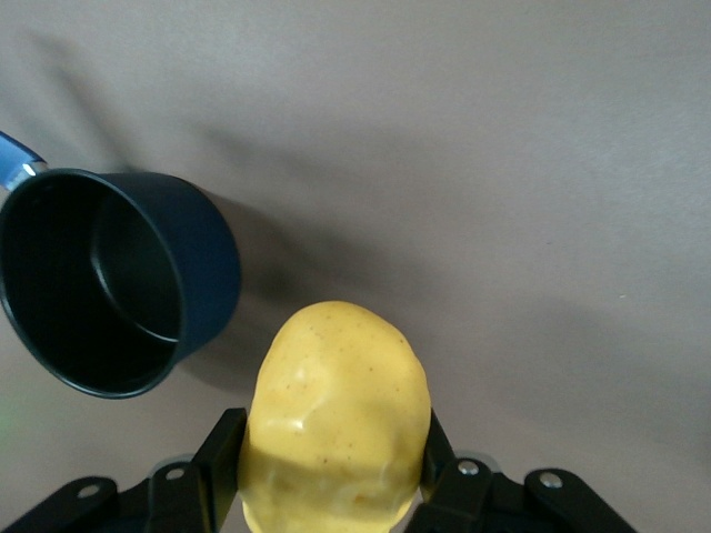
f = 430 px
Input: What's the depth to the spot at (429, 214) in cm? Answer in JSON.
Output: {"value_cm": 30.2}
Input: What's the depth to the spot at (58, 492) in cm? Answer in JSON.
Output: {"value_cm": 10.4}
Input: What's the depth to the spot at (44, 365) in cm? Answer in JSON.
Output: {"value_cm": 32.8}
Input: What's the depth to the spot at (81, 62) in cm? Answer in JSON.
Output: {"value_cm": 34.8}
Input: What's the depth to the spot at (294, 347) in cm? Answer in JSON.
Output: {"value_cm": 13.9}
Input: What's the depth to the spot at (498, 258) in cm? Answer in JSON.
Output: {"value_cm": 29.6}
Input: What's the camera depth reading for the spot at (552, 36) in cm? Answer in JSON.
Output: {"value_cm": 25.4}
